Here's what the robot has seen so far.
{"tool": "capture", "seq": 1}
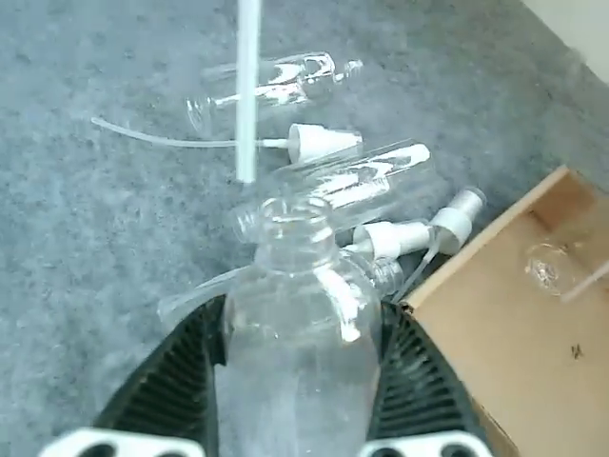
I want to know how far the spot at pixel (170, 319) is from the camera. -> 19.7 cm
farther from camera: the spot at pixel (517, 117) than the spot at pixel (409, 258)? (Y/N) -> Y
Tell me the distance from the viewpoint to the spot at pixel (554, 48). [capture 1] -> 39.1 cm
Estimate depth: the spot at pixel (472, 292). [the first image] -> 24.3 cm
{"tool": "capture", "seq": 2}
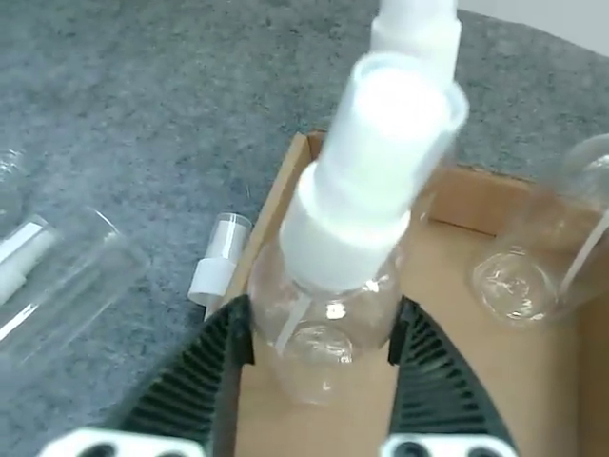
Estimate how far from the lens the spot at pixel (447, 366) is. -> 9.4 cm
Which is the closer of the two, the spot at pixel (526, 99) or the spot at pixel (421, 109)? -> The spot at pixel (421, 109)
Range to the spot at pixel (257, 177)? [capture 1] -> 24.5 cm
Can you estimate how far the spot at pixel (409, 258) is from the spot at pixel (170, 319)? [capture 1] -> 13.2 cm
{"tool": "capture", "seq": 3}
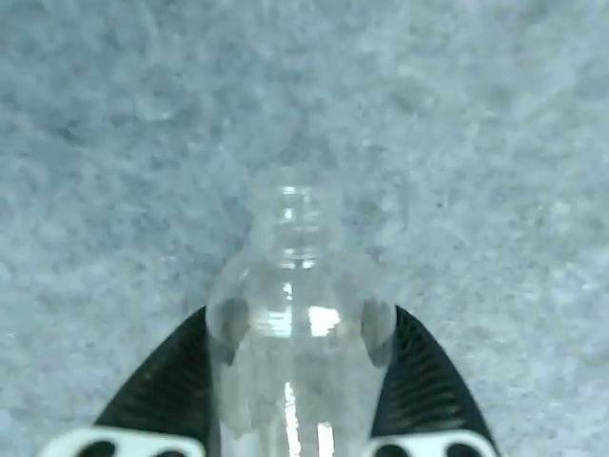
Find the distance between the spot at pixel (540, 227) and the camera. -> 10.9 cm
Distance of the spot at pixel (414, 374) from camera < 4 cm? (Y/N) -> N
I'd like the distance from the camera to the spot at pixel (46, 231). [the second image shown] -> 21.0 cm
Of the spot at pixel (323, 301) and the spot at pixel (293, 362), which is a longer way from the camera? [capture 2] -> The spot at pixel (293, 362)
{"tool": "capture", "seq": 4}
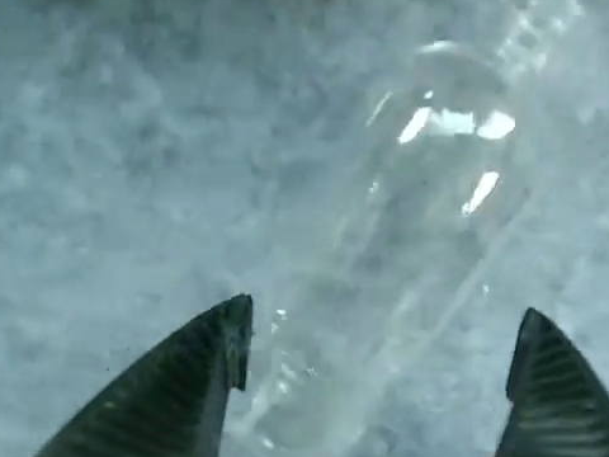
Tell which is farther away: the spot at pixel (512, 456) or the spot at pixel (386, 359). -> The spot at pixel (386, 359)
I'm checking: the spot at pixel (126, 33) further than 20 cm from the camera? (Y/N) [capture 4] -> N
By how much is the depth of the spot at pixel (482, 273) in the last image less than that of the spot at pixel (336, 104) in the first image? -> 13.9 cm
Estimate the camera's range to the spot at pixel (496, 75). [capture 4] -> 12.8 cm
